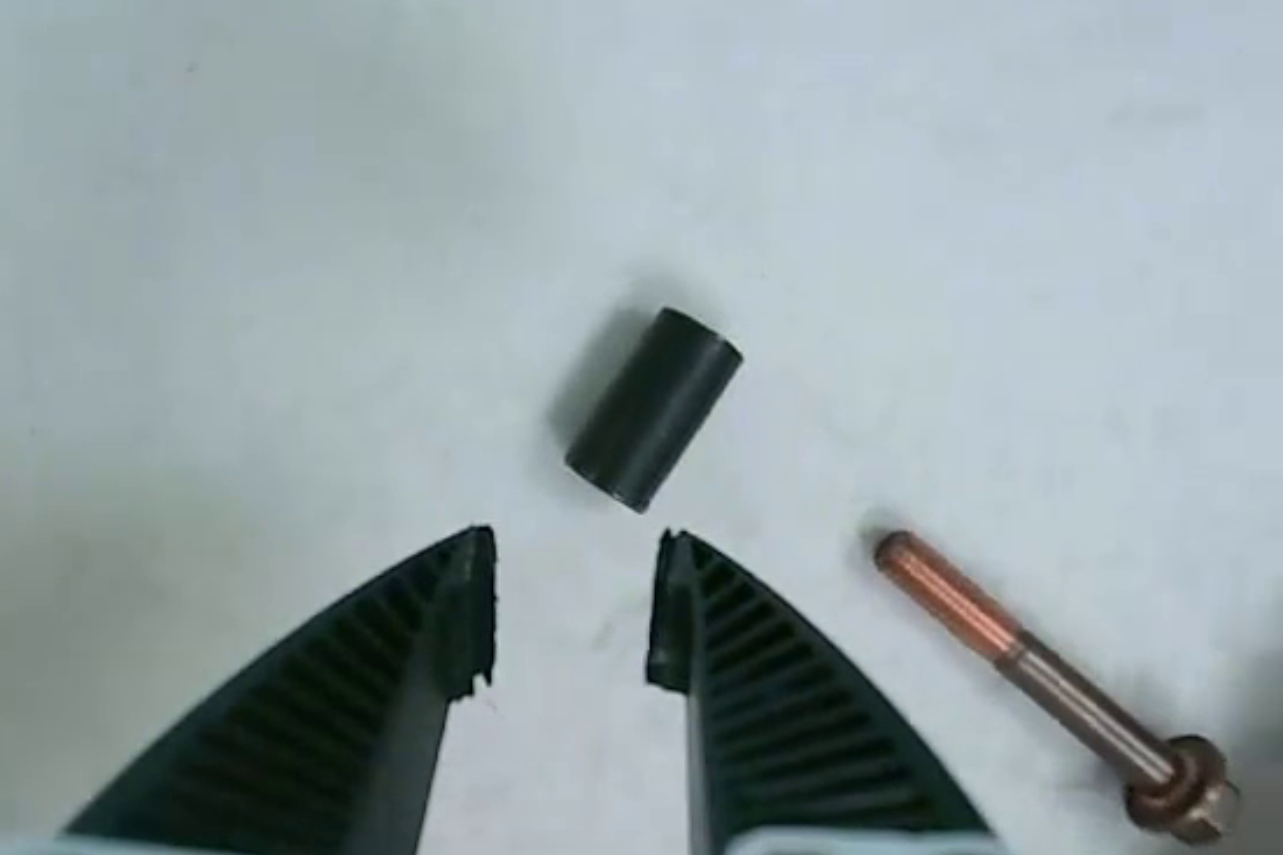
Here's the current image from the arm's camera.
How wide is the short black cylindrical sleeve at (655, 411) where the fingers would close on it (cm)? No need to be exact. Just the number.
2
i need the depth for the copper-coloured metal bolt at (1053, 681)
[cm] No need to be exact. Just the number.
19
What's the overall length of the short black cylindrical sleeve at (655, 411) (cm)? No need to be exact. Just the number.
3
